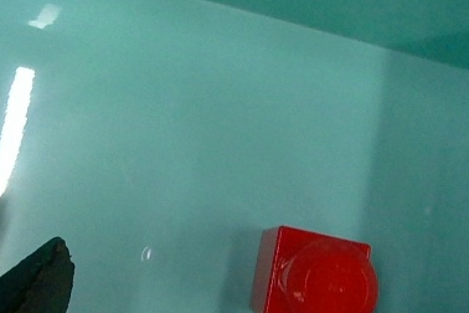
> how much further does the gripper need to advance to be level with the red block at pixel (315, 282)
2.5 centimeters
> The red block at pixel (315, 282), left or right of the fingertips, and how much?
right by 1.5 centimeters
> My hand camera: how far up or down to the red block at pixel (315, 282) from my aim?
down by 2.8 centimeters
